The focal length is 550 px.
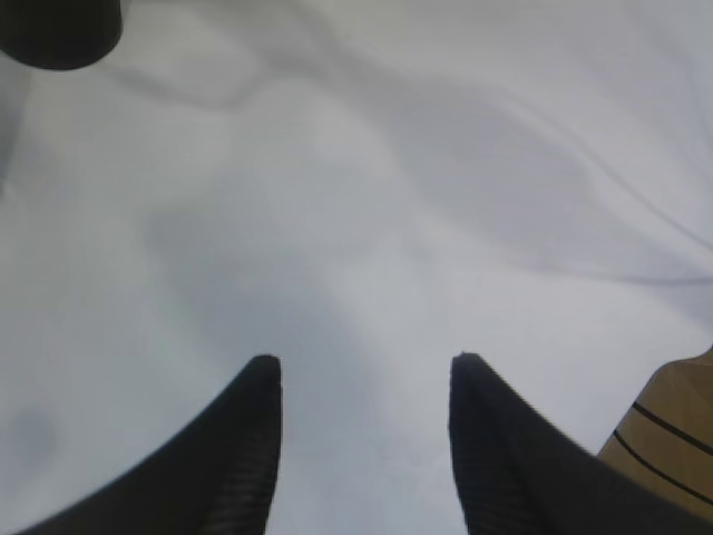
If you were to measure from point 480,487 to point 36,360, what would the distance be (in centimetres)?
26.5

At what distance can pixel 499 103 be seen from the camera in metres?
0.454

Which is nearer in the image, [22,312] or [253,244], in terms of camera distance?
[22,312]

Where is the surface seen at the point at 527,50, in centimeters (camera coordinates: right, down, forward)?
(15.1, -17.6, 48.8)

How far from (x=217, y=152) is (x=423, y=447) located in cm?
22.6

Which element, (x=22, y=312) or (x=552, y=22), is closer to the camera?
(x=22, y=312)

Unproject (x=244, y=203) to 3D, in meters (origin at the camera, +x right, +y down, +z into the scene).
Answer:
(-0.072, -0.029, 0.351)

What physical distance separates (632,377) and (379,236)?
21.0 cm

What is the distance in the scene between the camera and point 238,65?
38.8 centimetres

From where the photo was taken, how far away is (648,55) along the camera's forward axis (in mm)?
541

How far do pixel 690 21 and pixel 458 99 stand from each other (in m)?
0.331

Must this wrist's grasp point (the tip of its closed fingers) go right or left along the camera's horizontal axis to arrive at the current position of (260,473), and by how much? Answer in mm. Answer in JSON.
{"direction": "left", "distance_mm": 20}

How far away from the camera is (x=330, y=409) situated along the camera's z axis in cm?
32.1

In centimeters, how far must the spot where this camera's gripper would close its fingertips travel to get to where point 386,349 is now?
22.8

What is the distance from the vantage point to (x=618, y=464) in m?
0.375

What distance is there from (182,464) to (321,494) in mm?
249

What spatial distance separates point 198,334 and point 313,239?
3.70 inches

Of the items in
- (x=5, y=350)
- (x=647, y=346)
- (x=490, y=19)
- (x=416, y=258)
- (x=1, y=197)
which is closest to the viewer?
(x=5, y=350)

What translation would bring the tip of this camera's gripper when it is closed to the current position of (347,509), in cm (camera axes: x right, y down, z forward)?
(-0.8, 11.2, 18.4)

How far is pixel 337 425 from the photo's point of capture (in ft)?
1.047

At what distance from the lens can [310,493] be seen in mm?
302

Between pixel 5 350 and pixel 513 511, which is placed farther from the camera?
pixel 5 350

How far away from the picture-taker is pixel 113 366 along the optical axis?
0.294 m

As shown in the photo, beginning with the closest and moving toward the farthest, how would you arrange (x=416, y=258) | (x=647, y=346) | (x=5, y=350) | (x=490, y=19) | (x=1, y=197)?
(x=5, y=350) < (x=1, y=197) < (x=416, y=258) < (x=647, y=346) < (x=490, y=19)

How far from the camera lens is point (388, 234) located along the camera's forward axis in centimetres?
37.6

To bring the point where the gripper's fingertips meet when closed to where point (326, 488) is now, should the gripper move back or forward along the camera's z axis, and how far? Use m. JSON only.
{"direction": "forward", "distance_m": 0.185}

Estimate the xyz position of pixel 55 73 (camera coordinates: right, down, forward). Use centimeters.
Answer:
(-18.7, -10.9, 34.4)
